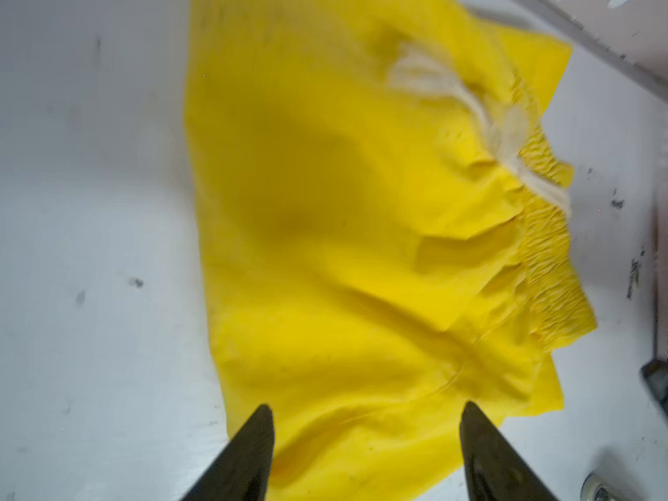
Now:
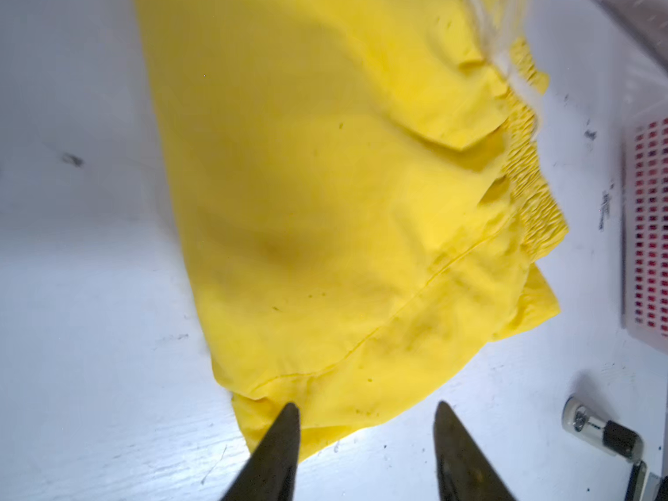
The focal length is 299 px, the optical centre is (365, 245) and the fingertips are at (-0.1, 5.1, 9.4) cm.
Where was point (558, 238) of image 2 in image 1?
[583, 332]
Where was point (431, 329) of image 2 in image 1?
[440, 413]
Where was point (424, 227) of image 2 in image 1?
[425, 316]
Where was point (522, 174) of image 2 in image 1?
[544, 263]
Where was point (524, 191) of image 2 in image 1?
[543, 280]
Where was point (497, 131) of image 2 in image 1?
[510, 222]
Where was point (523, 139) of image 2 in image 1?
[547, 228]
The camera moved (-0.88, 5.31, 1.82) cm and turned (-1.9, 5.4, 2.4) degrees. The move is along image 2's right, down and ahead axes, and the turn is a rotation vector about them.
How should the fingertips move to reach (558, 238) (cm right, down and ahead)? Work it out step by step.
Match in image 1: (583, 332)
Lens distortion: small, but non-square pixels can throw off triangulation
Depth ≈ 24.4 cm
Right of the camera = (x - centre x) × depth / focal length = (558 - 365) × 24.4 / 299 = 15.7 cm
Down from the camera = (y - centre y) × depth / focal length = (238 - 245) × 24.4 / 299 = -0.6 cm
Offset = (right, down, depth) - fingertips = (15.7, -0.6, 24.4) - (-0.1, 5.1, 9.4) = (15.8, -5.7, 15.0) cm
Between the fingers? no
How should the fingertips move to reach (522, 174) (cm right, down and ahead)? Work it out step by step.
Match in image 1: (544, 263)
Lens distortion: small, but non-square pixels can throw off triangulation
Depth ≈ 21.3 cm
Right of the camera ≈ 11.2 cm
Down from the camera ≈ -4.7 cm
Offset = (right, down, depth) - fingertips = (11.2, -4.7, 21.3) - (-0.1, 5.1, 9.4) = (11.3, -9.8, 11.9) cm
Between the fingers? no
